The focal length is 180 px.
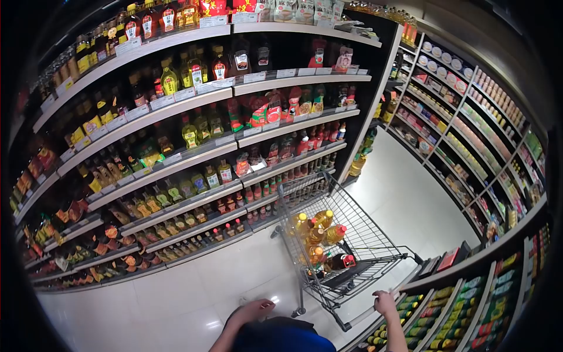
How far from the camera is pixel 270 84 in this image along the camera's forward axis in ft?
2.294

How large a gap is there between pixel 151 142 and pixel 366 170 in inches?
102.00

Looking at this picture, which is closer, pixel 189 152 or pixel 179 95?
pixel 179 95

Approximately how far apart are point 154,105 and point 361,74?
1109mm

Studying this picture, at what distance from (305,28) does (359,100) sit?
78.0 cm

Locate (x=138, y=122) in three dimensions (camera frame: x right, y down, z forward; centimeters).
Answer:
(-52.3, -18.2, 46.4)

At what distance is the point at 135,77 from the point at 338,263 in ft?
4.416

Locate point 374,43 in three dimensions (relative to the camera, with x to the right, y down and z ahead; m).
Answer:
(0.530, -0.773, 0.774)

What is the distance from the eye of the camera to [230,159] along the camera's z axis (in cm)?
103.4

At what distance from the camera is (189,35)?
373 mm

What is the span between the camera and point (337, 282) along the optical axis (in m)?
0.811

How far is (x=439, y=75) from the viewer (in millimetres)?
1979

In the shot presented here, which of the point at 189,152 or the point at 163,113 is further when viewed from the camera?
the point at 189,152

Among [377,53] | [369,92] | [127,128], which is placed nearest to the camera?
[127,128]

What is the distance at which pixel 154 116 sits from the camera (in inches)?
19.42

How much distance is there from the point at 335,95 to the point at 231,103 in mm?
705

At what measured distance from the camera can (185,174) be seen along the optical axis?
0.847 metres

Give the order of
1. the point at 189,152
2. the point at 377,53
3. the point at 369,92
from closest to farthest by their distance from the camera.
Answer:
the point at 189,152 < the point at 377,53 < the point at 369,92

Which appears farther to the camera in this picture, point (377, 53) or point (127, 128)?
point (377, 53)

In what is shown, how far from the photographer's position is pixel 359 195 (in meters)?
2.368

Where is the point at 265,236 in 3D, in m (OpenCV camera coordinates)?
(-0.198, 0.614, 1.667)

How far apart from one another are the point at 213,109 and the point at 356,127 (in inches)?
41.77

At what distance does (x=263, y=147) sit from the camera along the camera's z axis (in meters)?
1.116
